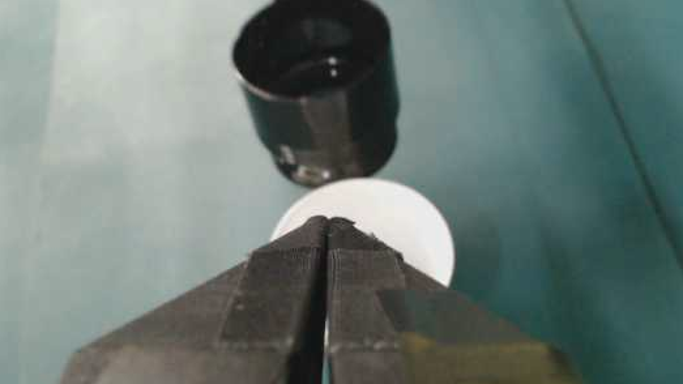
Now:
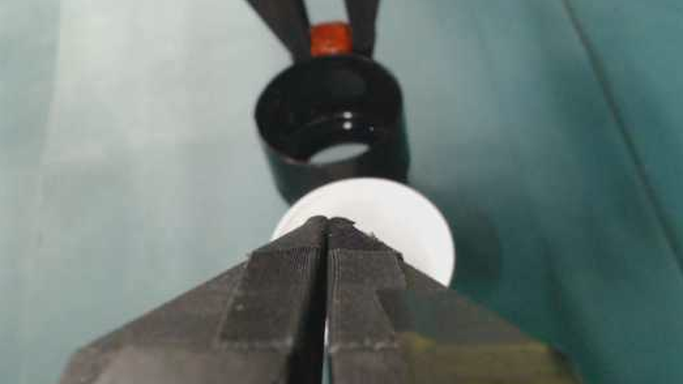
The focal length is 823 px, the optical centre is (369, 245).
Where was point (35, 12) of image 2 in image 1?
[34, 10]
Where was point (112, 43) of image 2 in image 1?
[111, 42]
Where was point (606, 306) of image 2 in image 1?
[606, 305]
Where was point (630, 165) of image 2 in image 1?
[630, 164]
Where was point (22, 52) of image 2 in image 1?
[21, 51]
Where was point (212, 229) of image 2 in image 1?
[211, 228]
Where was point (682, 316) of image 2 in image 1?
[682, 316]
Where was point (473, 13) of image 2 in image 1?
[473, 11]
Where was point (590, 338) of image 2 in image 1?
[591, 338]
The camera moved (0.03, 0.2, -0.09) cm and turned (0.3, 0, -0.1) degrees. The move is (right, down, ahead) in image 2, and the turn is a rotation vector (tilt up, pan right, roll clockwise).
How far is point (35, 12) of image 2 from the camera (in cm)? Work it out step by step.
Match in image 1: (34, 10)
Lens distortion: small
Corrected for the turn = (34, 10) rotated by (-0.3, 0, 0.1) degrees = (35, 14)
Disparity in y = 14 - 12 = 2 px, too small to triangulate
Depth by eye ≈ 59.5 cm
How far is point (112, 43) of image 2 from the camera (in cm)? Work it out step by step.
Match in image 1: (111, 42)
Lens distortion: small
Corrected for the turn = (111, 42) rotated by (-0.3, 0, 0.1) degrees = (112, 46)
Disparity in y = 46 - 43 = 3 px, too small to triangulate
Depth by eye ≈ 56.0 cm
